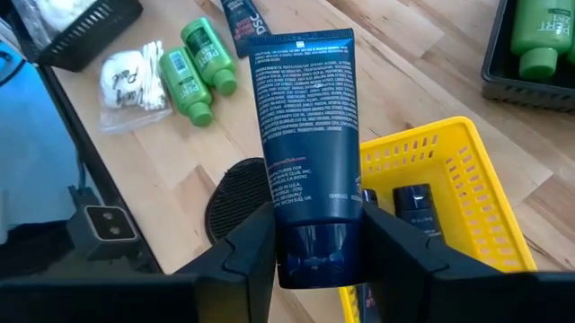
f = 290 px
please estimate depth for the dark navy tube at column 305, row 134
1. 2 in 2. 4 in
2.
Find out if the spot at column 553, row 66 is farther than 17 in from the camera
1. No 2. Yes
1.
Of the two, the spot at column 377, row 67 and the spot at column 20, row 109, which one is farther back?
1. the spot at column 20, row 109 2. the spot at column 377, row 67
1.
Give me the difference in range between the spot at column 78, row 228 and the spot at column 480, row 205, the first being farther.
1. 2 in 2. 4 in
1.
